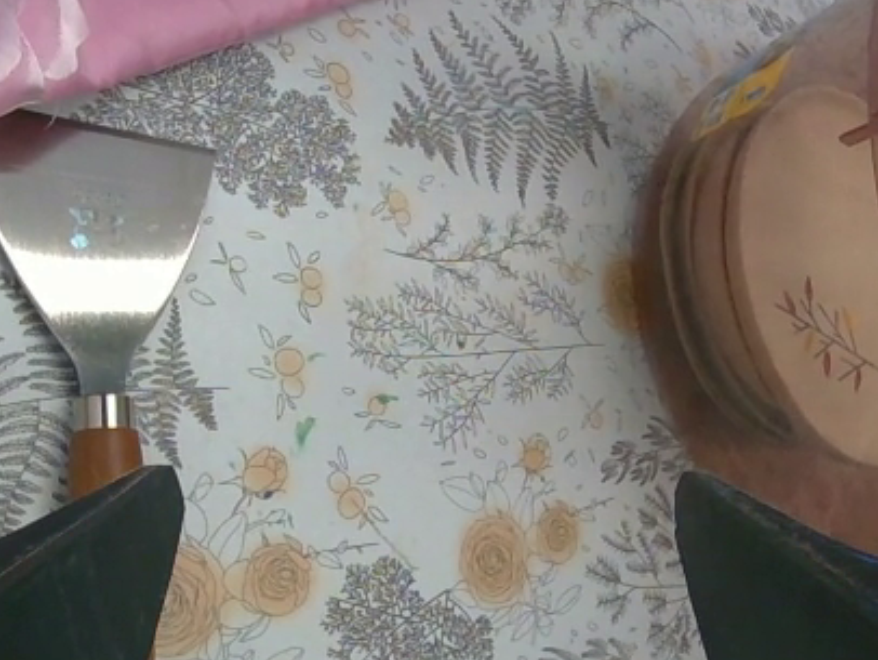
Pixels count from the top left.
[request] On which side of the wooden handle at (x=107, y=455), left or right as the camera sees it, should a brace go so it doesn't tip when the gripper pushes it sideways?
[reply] left
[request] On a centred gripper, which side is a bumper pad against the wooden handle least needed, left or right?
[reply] right
